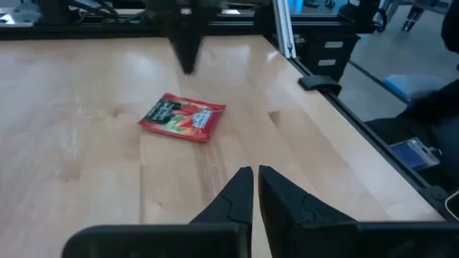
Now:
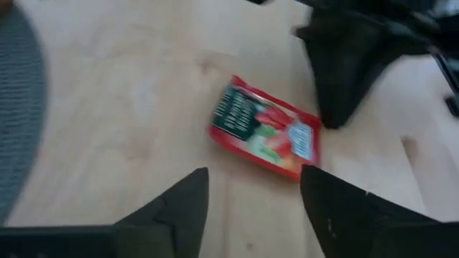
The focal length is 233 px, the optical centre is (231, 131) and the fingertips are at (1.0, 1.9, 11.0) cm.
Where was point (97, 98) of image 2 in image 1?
[35, 155]
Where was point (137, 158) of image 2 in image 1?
[71, 179]
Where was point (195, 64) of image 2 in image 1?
[107, 114]
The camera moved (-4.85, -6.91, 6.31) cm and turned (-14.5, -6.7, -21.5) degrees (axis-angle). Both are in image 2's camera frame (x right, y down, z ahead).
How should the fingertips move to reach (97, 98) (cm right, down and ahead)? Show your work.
In image 1: (35, 155)
Lens distortion: small
Without the rotation = (35, 155) rotated by (14.5, 6.7, 21.5) degrees = (85, 31)
Parallax in y = 31 - 98 = -67 px
Pixels from centre = 31 - 131 = -100 px
Depth = (focal length * move down - pixels from centre * move ahead) / parallax = (233 * (-6.91) - (-100) * 6.31) / (-67) = (-1610.03 - (-631)) / (-67) = -979.03 / (-67) = 14.6 cm
Right of the camera = (x - centre x) * depth / focal length = (97 - 231) * 14.6 / 233 = -8.4 cm
Down from the camera = (y - centre y) * depth / focal length = (98 - 131) * 14.6 / 233 = -2.1 cm
From the fingertips = (right, down, depth) - fingertips = (-8.4, -2.1, 14.6) - (1.0, 1.9, 11.0) = (-9.4, -4.0, 3.6) cm
Between the fingers? no
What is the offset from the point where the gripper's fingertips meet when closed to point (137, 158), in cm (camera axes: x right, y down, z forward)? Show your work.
In image 1: (71, 179)
Lens distortion: small
Without the rotation = (71, 179) rotated by (14.5, 6.7, 21.5) degrees = (111, 66)
Parallax in y = 66 - 158 = -92 px
Pixels from centre = 66 - 131 = -65 px
Depth = (focal length * move down - pixels from centre * move ahead) / parallax = (233 * (-6.91) - (-65) * 6.31) / (-92) = (-1610.03 - (-410.15)) / (-92) = -1199.88 / (-92) = 13.0 cm
Right of the camera = (x - centre x) * depth / focal length = (137 - 231) * 13.0 / 233 = -5.2 cm
Down from the camera = (y - centre y) * depth / focal length = (158 - 131) * 13.0 / 233 = 1.5 cm
From the fingertips = (right, down, depth) - fingertips = (-5.2, 1.5, 13.0) - (1.0, 1.9, 11.0) = (-6.2, -0.4, 2.0) cm
Between the fingers? no
